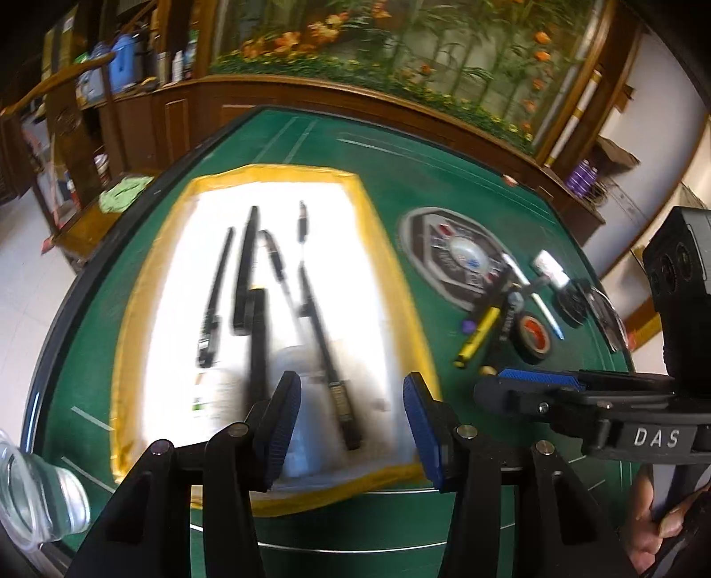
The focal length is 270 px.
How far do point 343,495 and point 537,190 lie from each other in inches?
65.41

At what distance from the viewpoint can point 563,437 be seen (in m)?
0.202

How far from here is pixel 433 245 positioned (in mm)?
313

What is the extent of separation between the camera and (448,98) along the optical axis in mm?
956

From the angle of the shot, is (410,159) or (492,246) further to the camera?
(410,159)

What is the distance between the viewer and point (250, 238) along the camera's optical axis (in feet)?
0.769

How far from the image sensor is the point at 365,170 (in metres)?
0.385

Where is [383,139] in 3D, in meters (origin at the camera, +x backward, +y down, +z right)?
(-0.499, -0.354, 0.069)

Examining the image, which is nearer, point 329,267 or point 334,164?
point 329,267

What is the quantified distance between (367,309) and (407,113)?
3.909 feet

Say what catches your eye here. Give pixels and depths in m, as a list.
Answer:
- green table [445, 178]: 0.453 m

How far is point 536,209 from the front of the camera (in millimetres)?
536

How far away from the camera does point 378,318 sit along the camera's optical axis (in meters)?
0.226

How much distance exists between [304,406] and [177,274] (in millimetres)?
153

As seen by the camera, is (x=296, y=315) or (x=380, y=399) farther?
(x=296, y=315)

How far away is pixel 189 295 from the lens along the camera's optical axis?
0.629ft

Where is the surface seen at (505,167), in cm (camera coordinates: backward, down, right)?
(-114.3, -73.6, 81.5)

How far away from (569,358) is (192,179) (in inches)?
21.72
